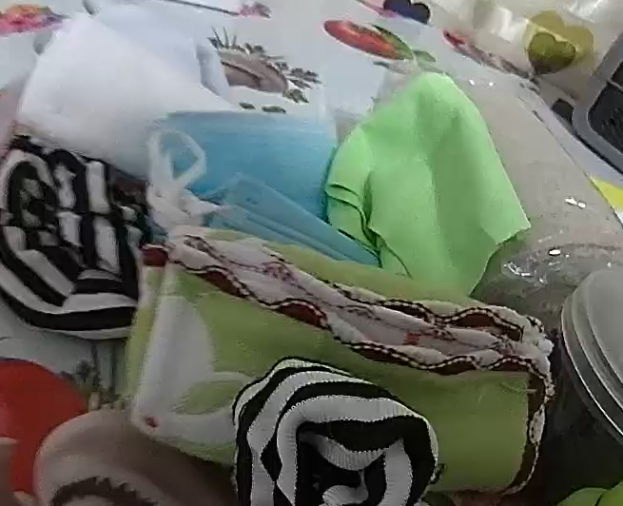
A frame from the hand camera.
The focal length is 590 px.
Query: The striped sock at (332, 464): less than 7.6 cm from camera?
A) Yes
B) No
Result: B
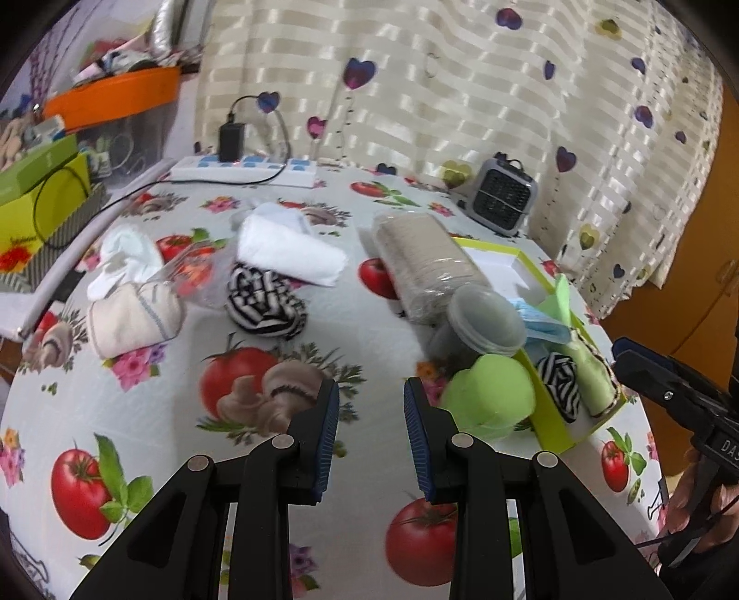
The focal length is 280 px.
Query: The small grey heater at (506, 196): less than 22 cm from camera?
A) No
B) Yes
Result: A
